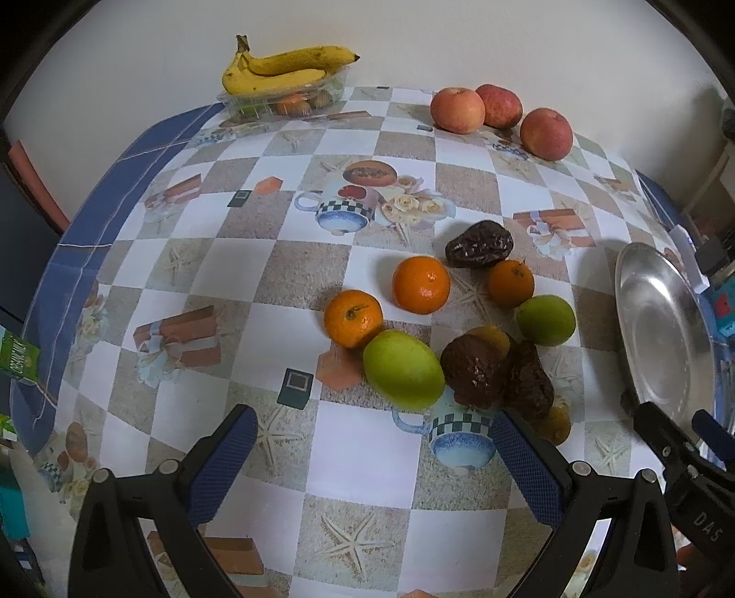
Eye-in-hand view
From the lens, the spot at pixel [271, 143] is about 28.4 cm away.
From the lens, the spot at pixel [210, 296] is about 20.4 cm away.
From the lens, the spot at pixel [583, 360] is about 18.3 cm away.
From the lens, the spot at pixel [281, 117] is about 31.9 cm away.
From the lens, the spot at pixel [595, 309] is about 20.1 cm away.
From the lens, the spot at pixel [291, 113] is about 31.3 cm away.
